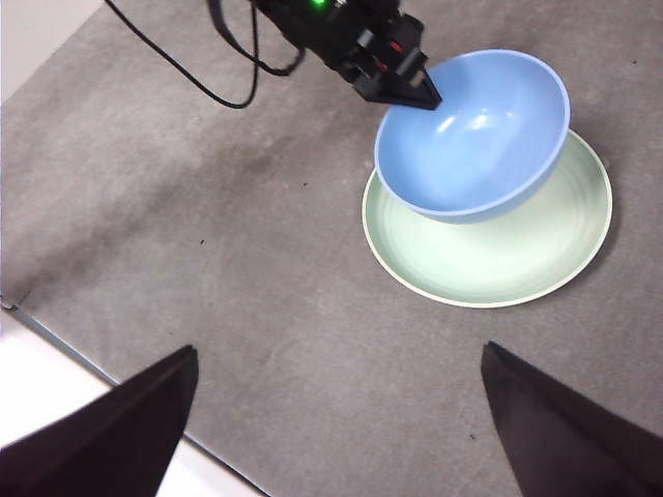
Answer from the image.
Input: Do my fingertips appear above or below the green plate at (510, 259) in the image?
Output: Below
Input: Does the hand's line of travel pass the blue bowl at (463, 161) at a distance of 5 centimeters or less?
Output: No
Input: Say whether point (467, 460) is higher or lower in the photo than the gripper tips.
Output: Lower
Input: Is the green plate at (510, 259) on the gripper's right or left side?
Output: right
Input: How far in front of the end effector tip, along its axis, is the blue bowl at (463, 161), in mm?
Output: 296
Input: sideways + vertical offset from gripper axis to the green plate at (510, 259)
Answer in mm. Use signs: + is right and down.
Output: [139, 76]
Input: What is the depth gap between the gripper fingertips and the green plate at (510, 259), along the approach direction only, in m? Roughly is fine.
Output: 0.25
